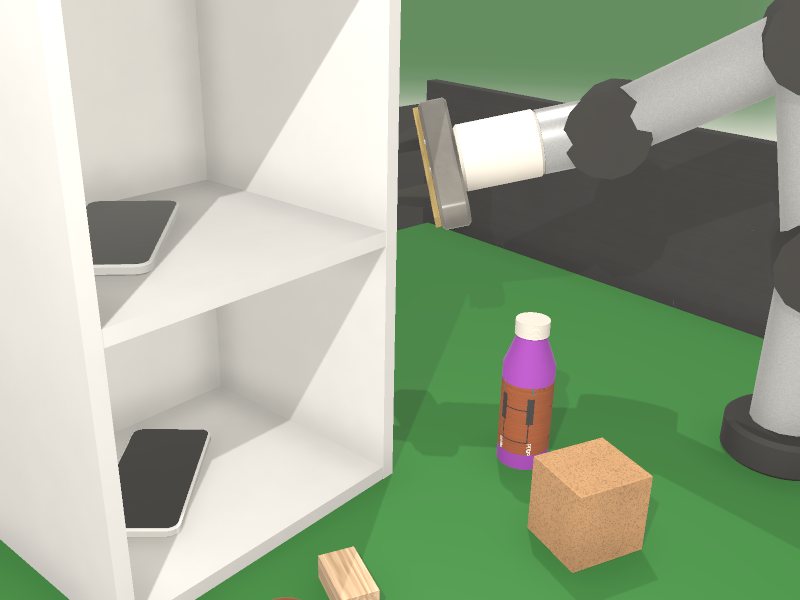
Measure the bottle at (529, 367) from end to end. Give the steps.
True size ≈ 14.4 cm
Edge pixels: (520, 469), (534, 312)
Size in pixels = √((534 − 520)² + (469 − 312)²) = 158 px
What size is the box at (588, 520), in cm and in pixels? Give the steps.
True size ≈ 10.0 cm
Edge pixels: (584, 568), (595, 439)
Size in pixels = √((595 − 584)² + (568 − 439)²) = 129 px
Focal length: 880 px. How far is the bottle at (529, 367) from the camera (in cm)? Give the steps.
Distance = focal length × true size ÷ size in pixels = 880 × 14.4 ÷ 158 = 80.2 cm
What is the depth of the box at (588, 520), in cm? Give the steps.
Distance = focal length × true size ÷ size in pixels = 880 × 10.0 ÷ 129 = 68.2 cm
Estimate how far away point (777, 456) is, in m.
0.769
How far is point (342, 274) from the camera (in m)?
0.727
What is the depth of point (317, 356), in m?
0.779
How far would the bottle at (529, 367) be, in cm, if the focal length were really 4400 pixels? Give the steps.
Distance = focal length × true size ÷ size in pixels = 4400 × 14.4 ÷ 158 = 401.0 cm
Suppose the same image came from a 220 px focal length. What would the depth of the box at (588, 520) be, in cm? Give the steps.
Distance = focal length × true size ÷ size in pixels = 220 × 10.0 ÷ 129 = 17.1 cm
